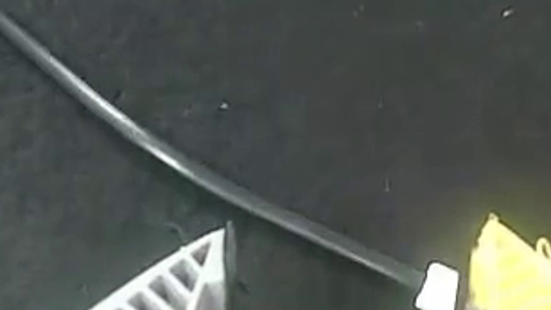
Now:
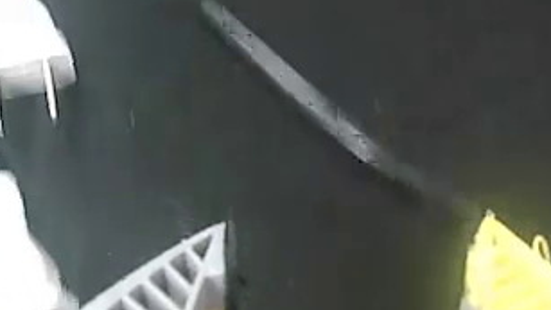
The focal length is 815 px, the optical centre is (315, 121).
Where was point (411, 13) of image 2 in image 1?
[222, 16]
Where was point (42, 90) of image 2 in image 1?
out of view
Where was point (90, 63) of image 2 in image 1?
out of view
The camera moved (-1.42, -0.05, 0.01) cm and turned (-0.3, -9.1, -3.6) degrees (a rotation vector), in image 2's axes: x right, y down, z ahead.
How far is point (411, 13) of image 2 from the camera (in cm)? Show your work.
In image 1: (222, 16)
Lens distortion: small
Without the rotation = (222, 16) rotated by (0.3, 9.1, 3.6) degrees = (359, 11)
Disparity in x = 359 - 411 = -52 px
Pixels from centre = 359 - 315 = 44 px
Depth = (focal length × move right - pixels from centre × move ahead) / disparity = (815 × (-1.42) - 44 × 0.01) / (-52) = (-1157.3 - 0.44) / (-52) = -1157.74 / (-52) = 22.3 cm
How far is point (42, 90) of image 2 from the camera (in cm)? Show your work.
In image 1: out of view, so can't triangulate
Depth by eye ≈ 20.4 cm
